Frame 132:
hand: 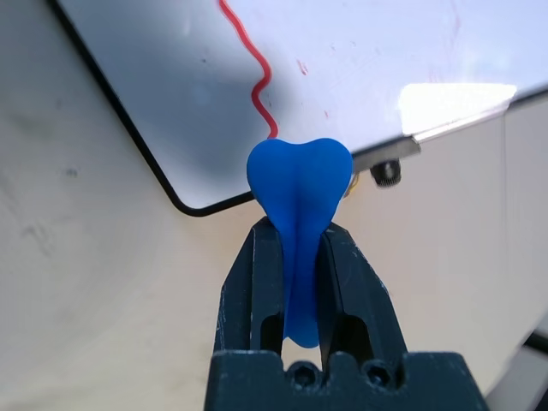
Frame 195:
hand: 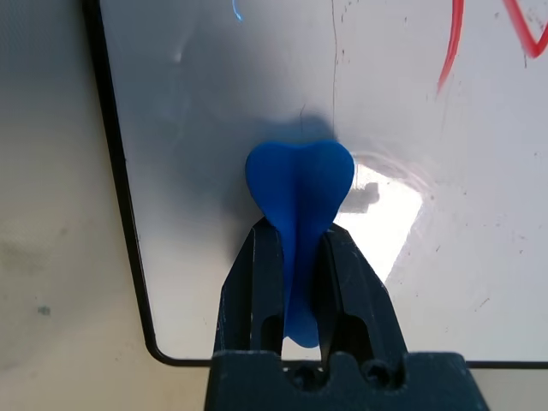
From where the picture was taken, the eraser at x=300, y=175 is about 0.11 meters away.
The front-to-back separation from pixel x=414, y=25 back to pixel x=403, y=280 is 0.04 meters.
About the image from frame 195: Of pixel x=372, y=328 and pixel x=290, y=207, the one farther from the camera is pixel x=290, y=207.
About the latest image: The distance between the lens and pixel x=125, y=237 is 0.13 meters.
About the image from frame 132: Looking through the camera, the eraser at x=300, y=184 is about 0.10 meters away.
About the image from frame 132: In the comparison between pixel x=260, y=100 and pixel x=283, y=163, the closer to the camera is pixel x=283, y=163.
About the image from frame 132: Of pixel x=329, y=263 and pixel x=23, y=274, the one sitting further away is pixel x=23, y=274.
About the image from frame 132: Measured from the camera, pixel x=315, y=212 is 0.10 meters away.
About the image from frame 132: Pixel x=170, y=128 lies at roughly 0.17 meters from the camera.
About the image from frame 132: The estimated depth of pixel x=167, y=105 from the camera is 0.16 meters.
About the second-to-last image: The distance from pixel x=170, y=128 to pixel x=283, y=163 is 0.09 meters.
